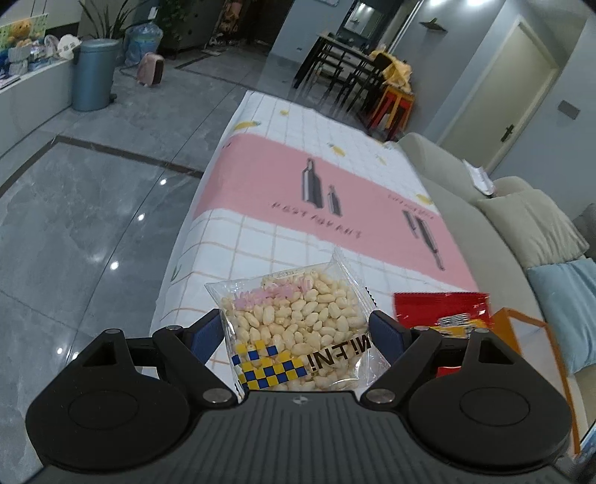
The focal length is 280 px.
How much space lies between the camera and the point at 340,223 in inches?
18.25

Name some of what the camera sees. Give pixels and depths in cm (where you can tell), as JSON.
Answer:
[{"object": "beige sofa", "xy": [484, 201], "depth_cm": 99.2}, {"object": "red packet", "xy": [443, 309]}, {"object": "table", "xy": [298, 179], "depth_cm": 50.6}, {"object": "orange-edged container", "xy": [522, 324], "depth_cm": 33.4}]

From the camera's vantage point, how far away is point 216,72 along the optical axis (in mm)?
2184

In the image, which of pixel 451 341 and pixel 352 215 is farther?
pixel 352 215

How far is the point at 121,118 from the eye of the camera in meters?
1.094

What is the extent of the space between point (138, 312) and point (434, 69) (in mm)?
3167

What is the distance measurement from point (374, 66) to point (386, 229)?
2892 mm

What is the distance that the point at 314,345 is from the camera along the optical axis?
0.433ft

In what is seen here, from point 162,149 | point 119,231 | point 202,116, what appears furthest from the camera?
point 202,116

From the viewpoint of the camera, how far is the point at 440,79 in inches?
82.81

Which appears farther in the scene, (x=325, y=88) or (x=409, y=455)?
(x=325, y=88)

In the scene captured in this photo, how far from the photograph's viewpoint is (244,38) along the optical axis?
12.811ft

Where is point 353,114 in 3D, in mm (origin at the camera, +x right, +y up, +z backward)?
(636, 1574, -2942)

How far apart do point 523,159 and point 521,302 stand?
1272mm

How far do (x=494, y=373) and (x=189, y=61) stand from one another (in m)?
3.090

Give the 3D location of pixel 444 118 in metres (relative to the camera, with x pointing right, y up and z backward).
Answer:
(1.354, 1.220, -2.134)

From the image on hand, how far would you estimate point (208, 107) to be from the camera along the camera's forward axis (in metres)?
1.537

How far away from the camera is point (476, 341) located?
7.9 cm
